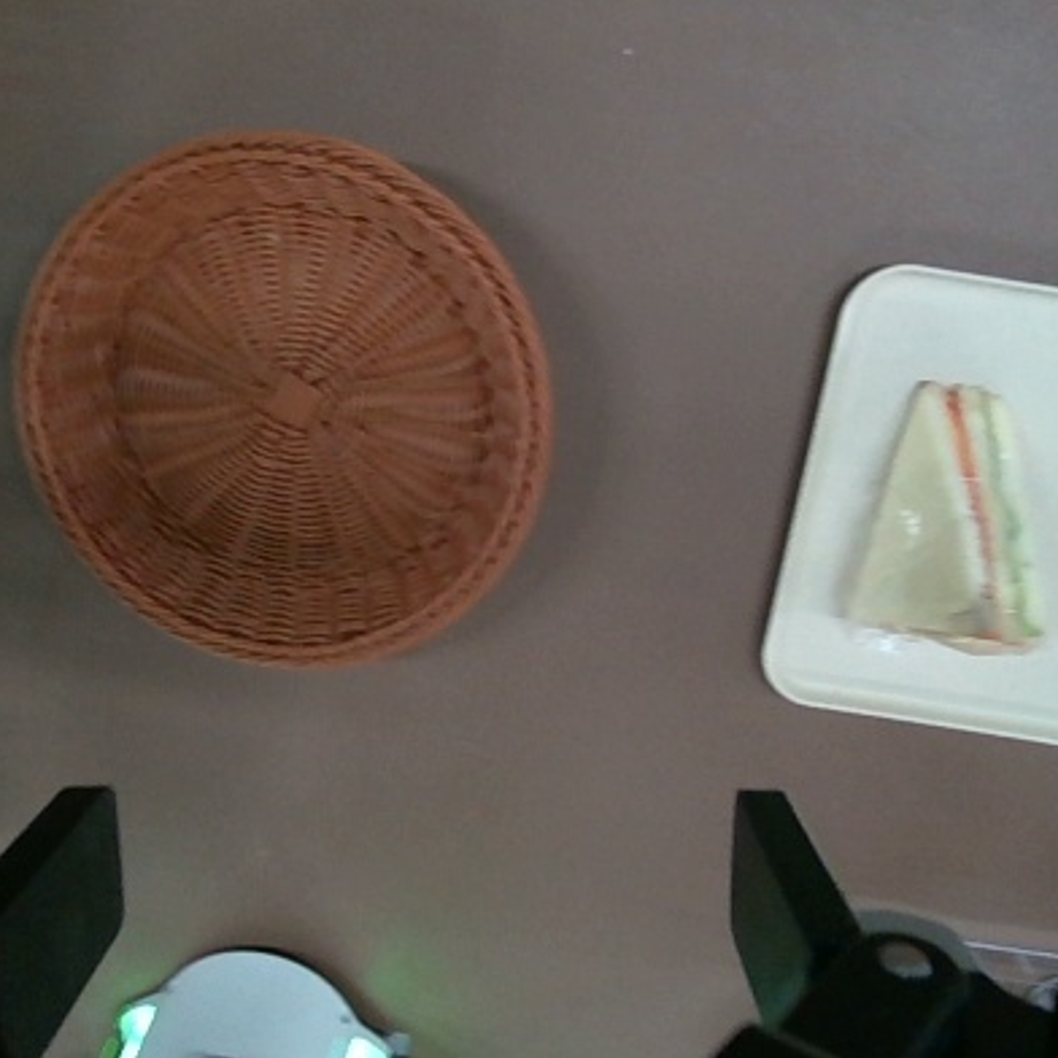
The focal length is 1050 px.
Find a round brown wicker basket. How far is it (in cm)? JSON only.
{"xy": [284, 403], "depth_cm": 59.7}
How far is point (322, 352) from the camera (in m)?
0.59
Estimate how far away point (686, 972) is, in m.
0.70
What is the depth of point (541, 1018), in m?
0.72
